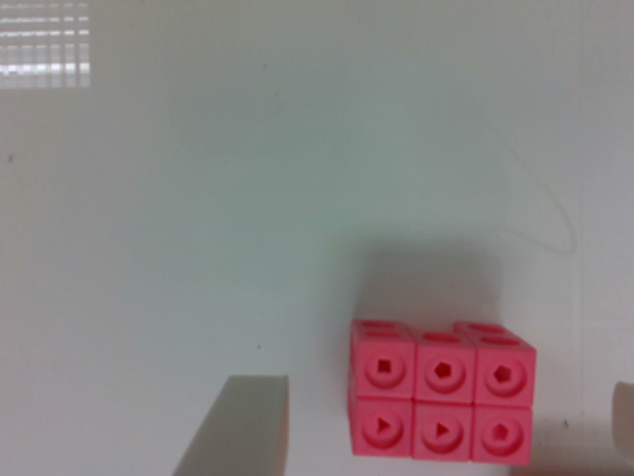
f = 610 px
viewer distance to pixel (209, 393): 24 centimeters
pixel (105, 441) distance to camera: 24 centimeters
pixel (512, 30) observed depth: 24 centimeters
pixel (209, 393) to pixel (438, 42) dist: 16 centimeters
